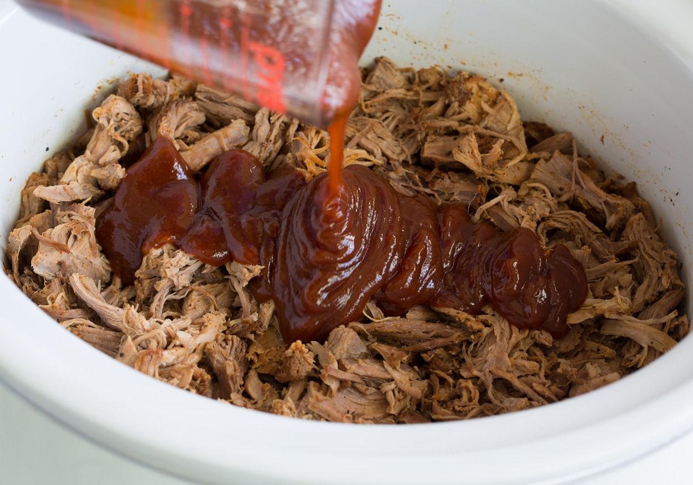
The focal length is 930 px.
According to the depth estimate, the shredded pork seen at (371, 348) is 362 millimeters from the camera.
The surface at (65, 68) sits 392 millimeters from the camera.
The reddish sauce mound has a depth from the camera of 355 millimeters.
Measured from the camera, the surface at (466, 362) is 359 millimeters away.
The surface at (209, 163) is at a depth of 401 millimeters.
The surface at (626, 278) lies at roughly 375 millimeters from the camera.
